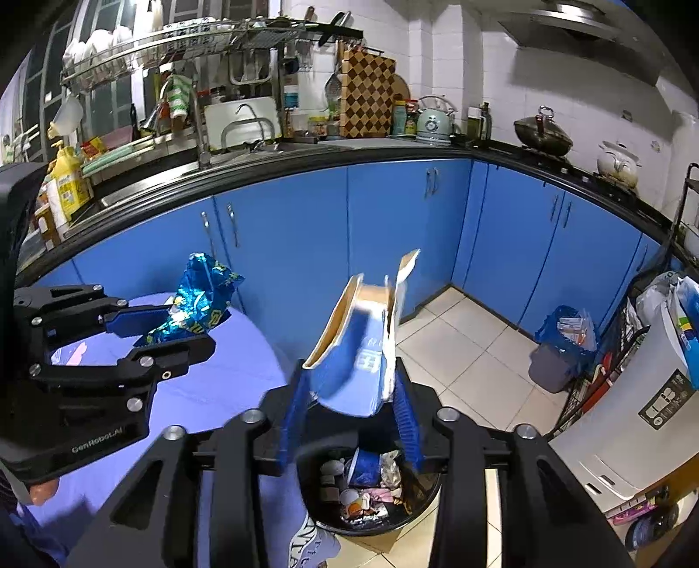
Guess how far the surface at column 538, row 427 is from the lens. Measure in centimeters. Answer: Its depth is about 75.0 centimeters.
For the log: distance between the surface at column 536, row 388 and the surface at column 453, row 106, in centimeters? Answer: roughly 142.1 centimeters
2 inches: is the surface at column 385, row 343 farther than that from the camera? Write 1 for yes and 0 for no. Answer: 1
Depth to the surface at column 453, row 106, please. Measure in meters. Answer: I'd estimate 1.070 meters.
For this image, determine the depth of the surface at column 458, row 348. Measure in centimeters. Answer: 111.4 centimeters, roughly.
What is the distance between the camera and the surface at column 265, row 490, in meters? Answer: Estimated at 0.204 meters.
